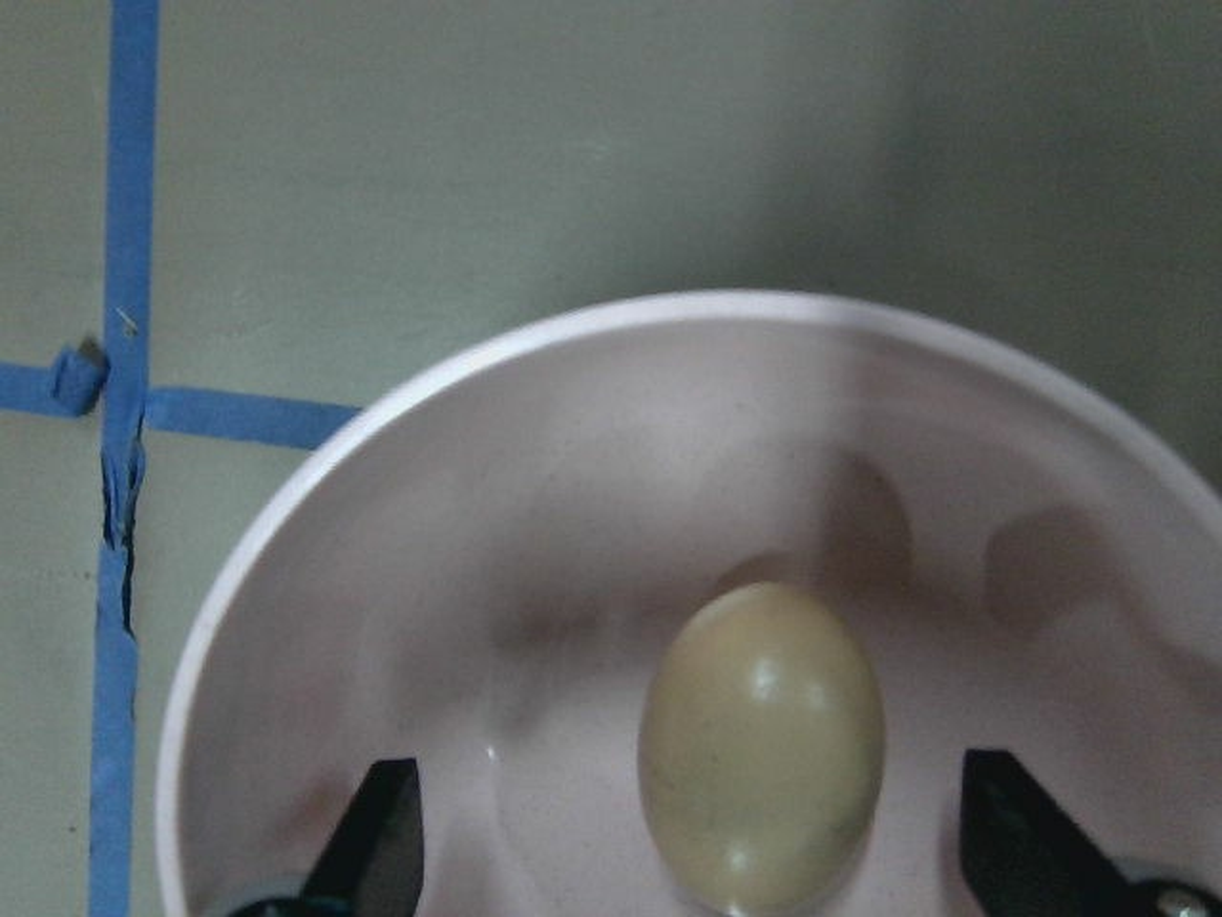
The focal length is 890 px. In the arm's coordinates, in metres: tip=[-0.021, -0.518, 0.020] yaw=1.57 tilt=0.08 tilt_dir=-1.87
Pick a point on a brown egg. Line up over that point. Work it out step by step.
Brown egg: at (766, 744)
Going straight down, the gripper lands at: (684, 779)
Gap right in the image: about 0.013 m
Gap up in the image: about 0.013 m
Image right, in the arm's axes = (cos(yaw), sin(yaw)) = (cos(1.57), sin(1.57)) = (0.001, 1.000)
Image up, in the arm's axes = (-sin(yaw), cos(yaw)) = (-1.000, 0.001)
Move = gap right * image right + gap up * image up = 0.013 * (0.001, 1.000) + 0.013 * (-1.000, 0.001) = (-0.013, 0.013) m
New position = tip + move = (-0.021, -0.518) + (-0.013, 0.013) = (-0.034, -0.505) m
Distance to move = sqrt((-0.013)^2 + 0.013^2) = 0.018 m
Lined up before the move (within 0.02 m)? 0.018 < 0.02, so yes
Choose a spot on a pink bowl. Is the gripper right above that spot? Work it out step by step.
Pink bowl: at (287, 554)
Going straight down, the gripper lands at: (684, 779)
Gap right in the image: about -0.053 m
Gap up in the image: about 0.049 m
Image right, in the arm's axes = (cos(yaw), sin(yaw)) = (cos(1.57), sin(1.57)) = (0.001, 1.000)
Image up, in the arm's axes = (-sin(yaw), cos(yaw)) = (-1.000, 0.001)
Move = gap right * image right + gap up * image up = -0.053 * (0.001, 1.000) + 0.049 * (-1.000, 0.001) = (-0.049, -0.053) m
New position = tip + move = (-0.021, -0.518) + (-0.049, -0.053) = (-0.070, -0.571) m
Distance to move = sqrt((-0.049)^2 + (-0.053)^2) = 0.072 m
Lined up (within 0.02 m)? 0.072 >= 0.02, so no
